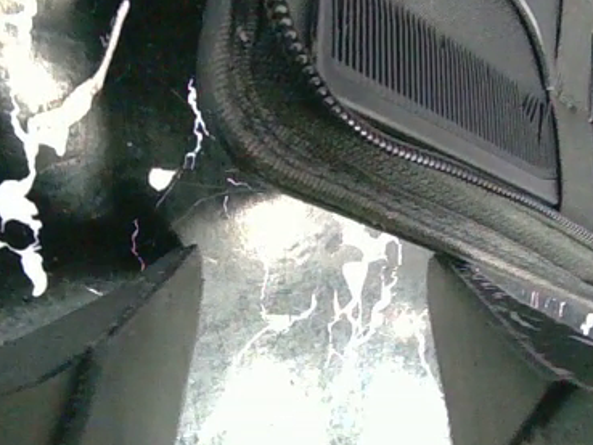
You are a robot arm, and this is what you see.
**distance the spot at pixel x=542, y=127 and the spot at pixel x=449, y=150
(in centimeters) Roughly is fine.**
4 centimeters

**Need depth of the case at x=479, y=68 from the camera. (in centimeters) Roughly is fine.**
14 centimeters

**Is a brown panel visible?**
no

